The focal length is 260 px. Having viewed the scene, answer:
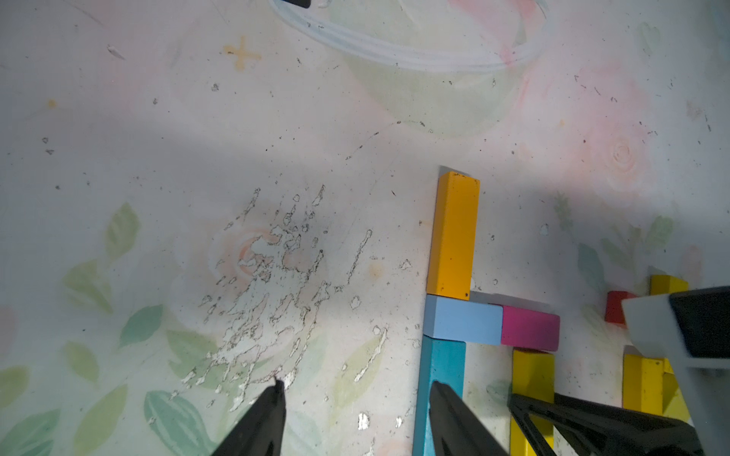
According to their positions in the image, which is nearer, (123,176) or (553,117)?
(123,176)

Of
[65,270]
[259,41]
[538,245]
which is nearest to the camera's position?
[65,270]

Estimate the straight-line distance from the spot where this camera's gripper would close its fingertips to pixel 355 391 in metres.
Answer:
0.100

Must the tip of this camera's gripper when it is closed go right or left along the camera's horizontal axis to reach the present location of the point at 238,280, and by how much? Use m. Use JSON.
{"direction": "left", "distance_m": 0.079}

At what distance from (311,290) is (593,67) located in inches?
14.04

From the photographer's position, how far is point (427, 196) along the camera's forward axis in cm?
20.6

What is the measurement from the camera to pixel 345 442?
0.578 feet

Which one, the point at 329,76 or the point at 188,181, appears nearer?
the point at 188,181

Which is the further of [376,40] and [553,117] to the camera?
[553,117]

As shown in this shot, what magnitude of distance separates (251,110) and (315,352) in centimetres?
16.1

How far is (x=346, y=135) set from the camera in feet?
0.627

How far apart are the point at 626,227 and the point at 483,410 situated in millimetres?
235

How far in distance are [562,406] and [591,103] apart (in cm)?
27.3

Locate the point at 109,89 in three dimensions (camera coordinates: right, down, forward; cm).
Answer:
(-15.0, -8.4, 15.4)

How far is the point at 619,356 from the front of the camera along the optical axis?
25.1 centimetres

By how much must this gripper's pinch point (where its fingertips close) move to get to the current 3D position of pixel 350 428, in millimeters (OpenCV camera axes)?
(-6, 74, 83)

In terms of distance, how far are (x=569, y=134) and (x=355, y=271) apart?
0.251 metres

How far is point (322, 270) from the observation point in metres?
0.180

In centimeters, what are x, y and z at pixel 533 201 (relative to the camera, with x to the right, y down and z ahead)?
(16.0, -3.2, 23.4)

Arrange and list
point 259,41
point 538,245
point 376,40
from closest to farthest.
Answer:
point 259,41 → point 376,40 → point 538,245

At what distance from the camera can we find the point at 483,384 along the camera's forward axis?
0.208 metres

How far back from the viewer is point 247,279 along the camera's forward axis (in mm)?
168

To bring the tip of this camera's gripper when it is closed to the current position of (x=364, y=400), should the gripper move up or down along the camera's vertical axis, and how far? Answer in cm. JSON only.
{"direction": "down", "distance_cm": 5.8}

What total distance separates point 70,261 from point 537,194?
0.344 metres

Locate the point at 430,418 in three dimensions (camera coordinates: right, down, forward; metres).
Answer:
(0.026, 0.061, 0.092)

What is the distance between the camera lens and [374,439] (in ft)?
0.596

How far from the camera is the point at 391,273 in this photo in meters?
0.194
